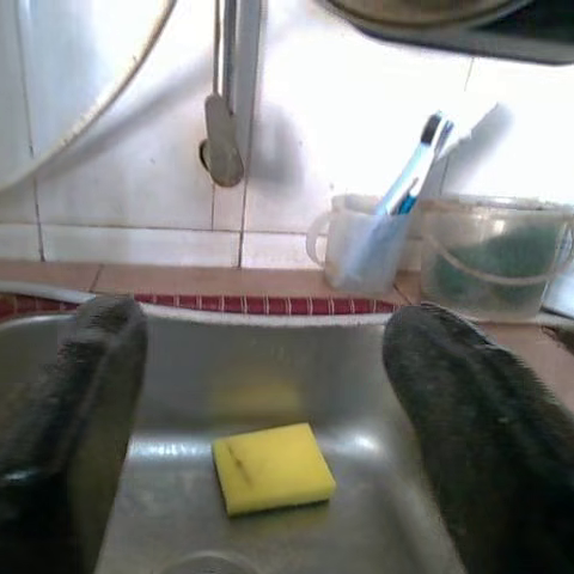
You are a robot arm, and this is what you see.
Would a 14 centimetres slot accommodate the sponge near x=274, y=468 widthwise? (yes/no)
yes
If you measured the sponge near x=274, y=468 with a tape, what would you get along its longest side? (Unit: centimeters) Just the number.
9.6
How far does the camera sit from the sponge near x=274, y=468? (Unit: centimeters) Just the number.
41.6
